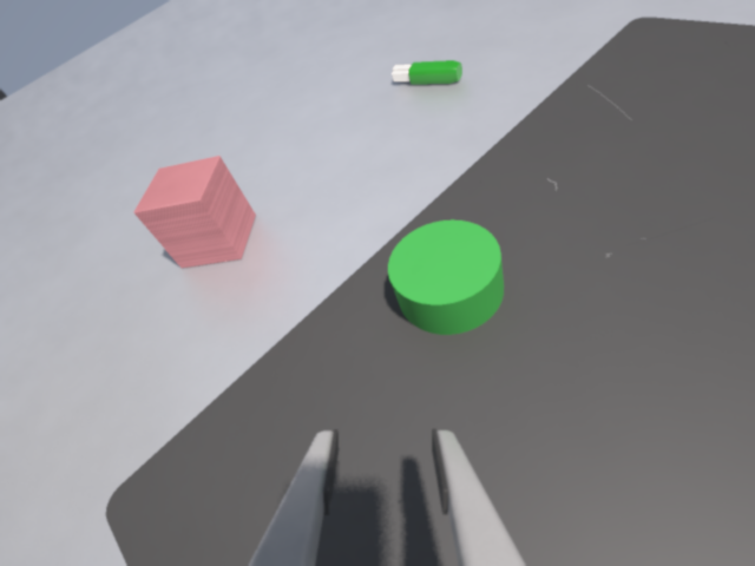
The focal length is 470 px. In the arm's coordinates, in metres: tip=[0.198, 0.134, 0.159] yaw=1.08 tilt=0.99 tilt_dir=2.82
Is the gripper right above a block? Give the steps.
Block: pixel (197, 212)
Where the gripper would land if lowered vertically: (428, 507)
Error right in the picture ~ -0.112 m
Error up in the picture ~ 0.150 m
Picture right, in the arm's axes = (cos(yaw), sin(yaw)) = (cos(1.08), sin(1.08)) = (0.471, 0.882)
Picture up, in the arm's axes = (-sin(yaw), cos(yaw)) = (-0.882, 0.471)
Move = error right * picture right + error up * picture up = -0.112 * (0.471, 0.882) + 0.150 * (-0.882, 0.471) = (-0.185, -0.028) m
New position = tip + move = (0.198, 0.134) + (-0.185, -0.028) = (0.013, 0.106) m
Distance to move = sqrt((-0.185)**2 + (-0.028)**2) = 0.187 m
Lined up (within 0.02 m)? 0.187 >= 0.02, so no
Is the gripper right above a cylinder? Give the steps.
Cylinder: pixel (447, 276)
Where the gripper would land if lowered vertically: (428, 507)
Error right in the picture ~ 0.018 m
Error up in the picture ~ 0.087 m
Picture right, in the arm's axes = (cos(yaw), sin(yaw)) = (cos(1.08), sin(1.08)) = (0.471, 0.882)
Picture up, in the arm's axes = (-sin(yaw), cos(yaw)) = (-0.882, 0.471)
Move = error right * picture right + error up * picture up = 0.018 * (0.471, 0.882) + 0.087 * (-0.882, 0.471) = (-0.068, 0.057) m
New position = tip + move = (0.198, 0.134) + (-0.068, 0.057) = (0.130, 0.191) m
Distance to move = sqrt((-0.068)**2 + 0.057**2) = 0.089 m
Lined up (within 0.02 m)? 0.089 >= 0.02, so no
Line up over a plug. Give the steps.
Plug: pixel (428, 72)
Where the gripper would land if lowered vertically: (428, 507)
Error right in the picture ~ 0.023 m
Error up in the picture ~ 0.303 m
Picture right, in the arm's axes = (cos(yaw), sin(yaw)) = (cos(1.08), sin(1.08)) = (0.471, 0.882)
Picture up, in the arm's axes = (-sin(yaw), cos(yaw)) = (-0.882, 0.471)
Move = error right * picture right + error up * picture up = 0.023 * (0.471, 0.882) + 0.303 * (-0.882, 0.471) = (-0.256, 0.163) m
New position = tip + move = (0.198, 0.134) + (-0.256, 0.163) = (-0.058, 0.297) m
Distance to move = sqrt((-0.256)**2 + 0.163**2) = 0.303 m
Lined up already (within 0.02 m)? 0.303 >= 0.02, so no
